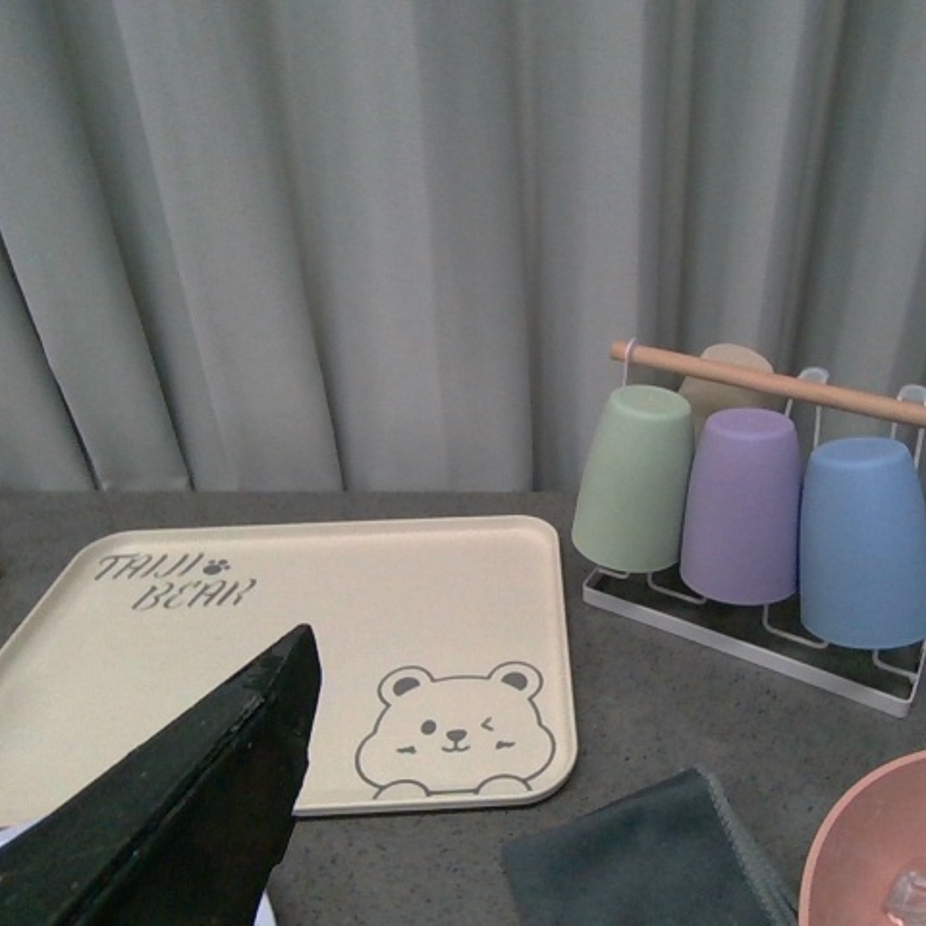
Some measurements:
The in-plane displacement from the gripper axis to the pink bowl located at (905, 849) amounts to 14.5 cm to the right and 24.4 cm down.
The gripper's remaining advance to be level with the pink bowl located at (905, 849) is 13.3 cm.
